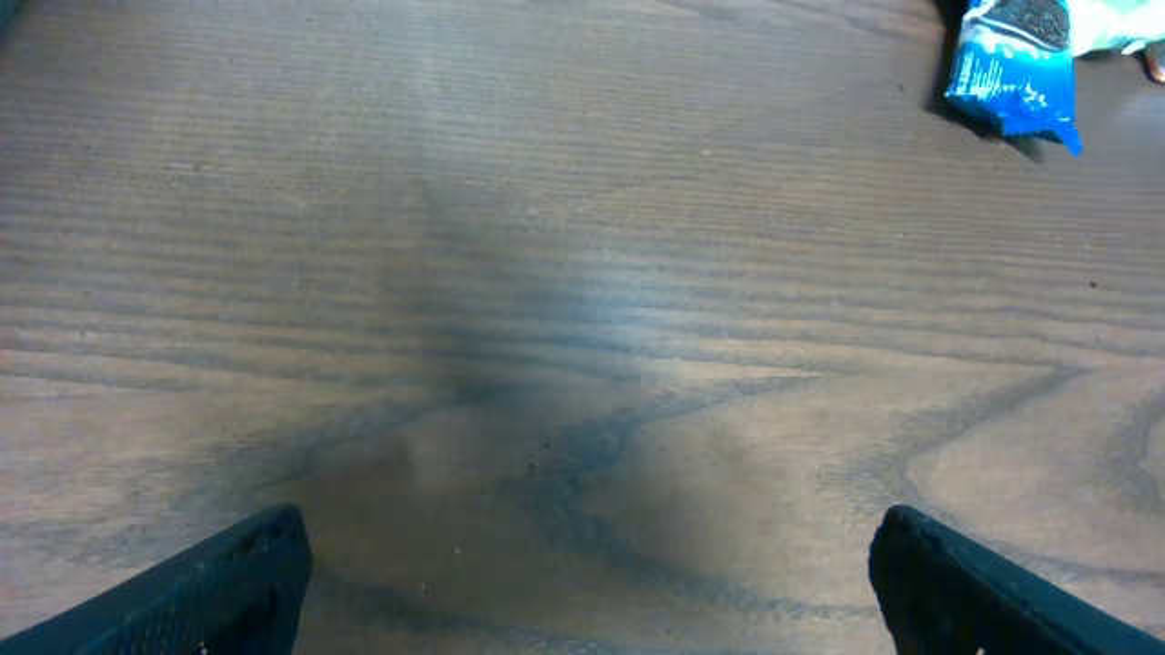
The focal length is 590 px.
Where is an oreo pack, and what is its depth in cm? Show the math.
Pixel: (1013, 75)
Endpoints: (952, 77), (1073, 77)
Apparent span = 1073 − 952 = 121 px
Real span ≈ 5.3 cm
Distance from the camera = focal length × real span ÷ apparent span = 590 × 5.3 ÷ 121 = 25.8 cm
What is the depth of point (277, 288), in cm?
18.8
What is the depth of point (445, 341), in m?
0.190
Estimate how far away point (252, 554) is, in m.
0.084
